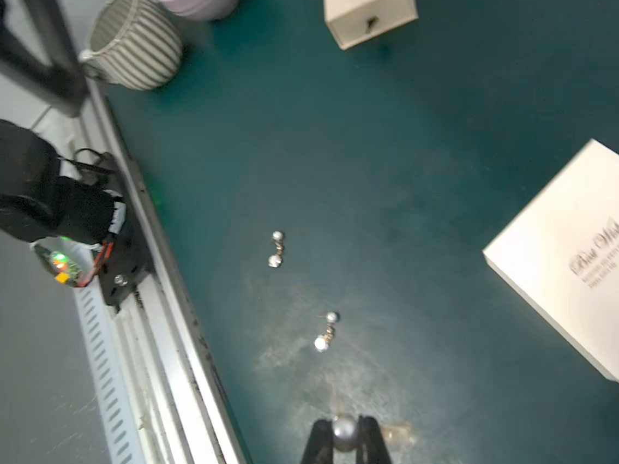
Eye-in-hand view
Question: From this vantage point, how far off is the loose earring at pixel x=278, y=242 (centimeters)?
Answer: About 34.5 cm

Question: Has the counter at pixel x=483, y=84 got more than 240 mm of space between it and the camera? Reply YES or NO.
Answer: YES

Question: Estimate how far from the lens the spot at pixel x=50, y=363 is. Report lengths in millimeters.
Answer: About 448 mm

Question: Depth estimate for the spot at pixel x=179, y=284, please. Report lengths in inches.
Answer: About 15.5 in

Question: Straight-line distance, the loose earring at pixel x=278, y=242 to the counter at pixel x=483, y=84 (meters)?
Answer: About 0.218 m

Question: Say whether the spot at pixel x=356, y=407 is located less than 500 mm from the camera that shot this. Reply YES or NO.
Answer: YES

